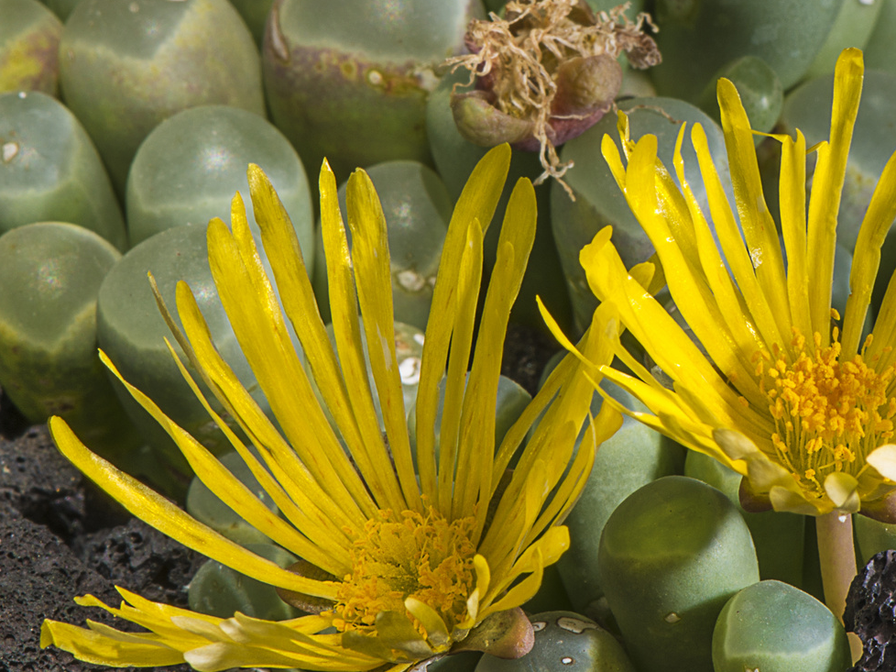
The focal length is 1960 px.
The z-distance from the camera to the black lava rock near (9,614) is 15 centimetres.
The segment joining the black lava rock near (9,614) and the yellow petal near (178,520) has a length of 2 centimetres.
